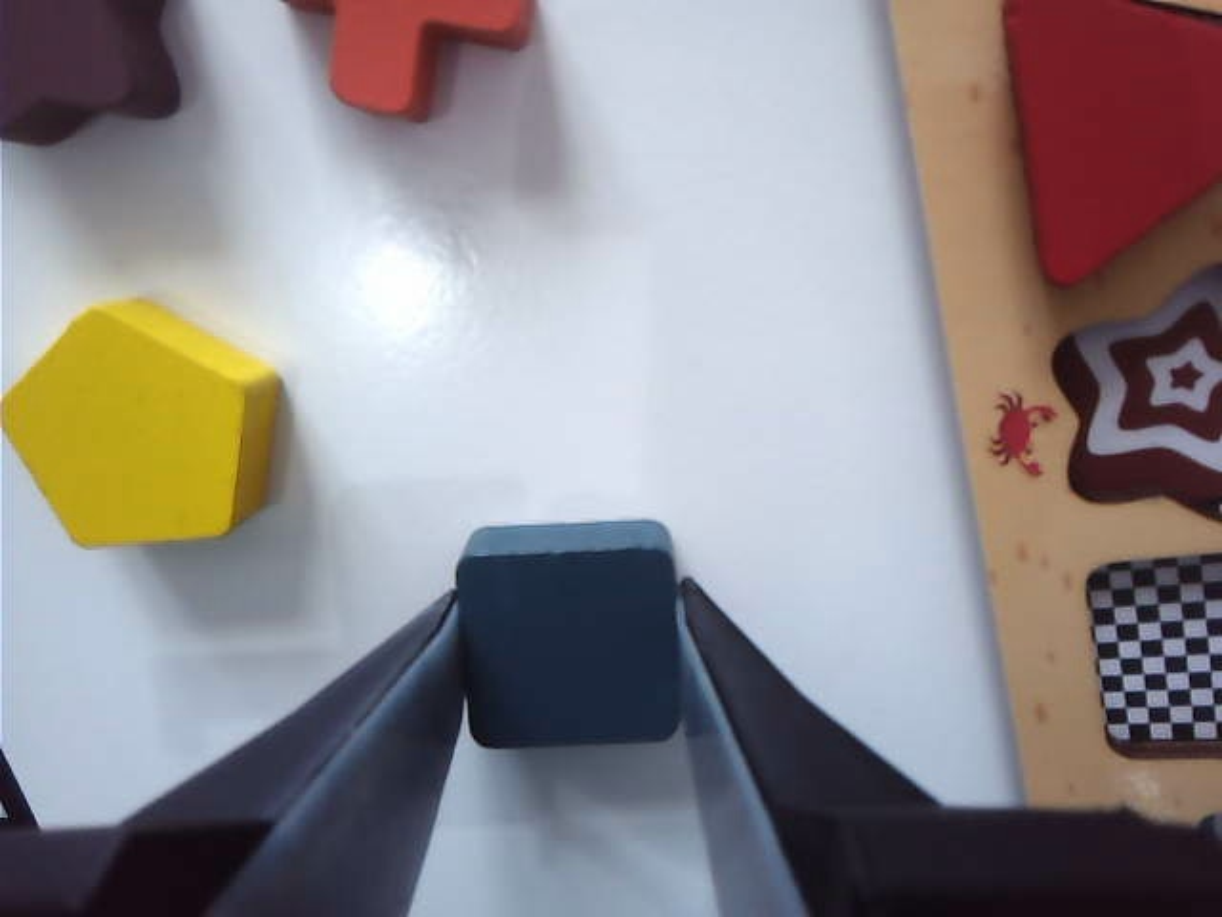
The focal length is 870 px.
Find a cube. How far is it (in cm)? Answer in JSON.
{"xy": [569, 633], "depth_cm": 11.0}
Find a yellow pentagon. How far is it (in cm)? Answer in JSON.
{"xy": [140, 423], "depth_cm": 11.2}
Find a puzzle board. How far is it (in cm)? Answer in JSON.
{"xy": [965, 383], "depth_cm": 11.8}
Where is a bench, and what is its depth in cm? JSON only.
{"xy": [631, 287], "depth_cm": 11.6}
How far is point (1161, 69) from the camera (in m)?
0.095
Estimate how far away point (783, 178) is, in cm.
11.2
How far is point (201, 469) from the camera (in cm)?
11.3
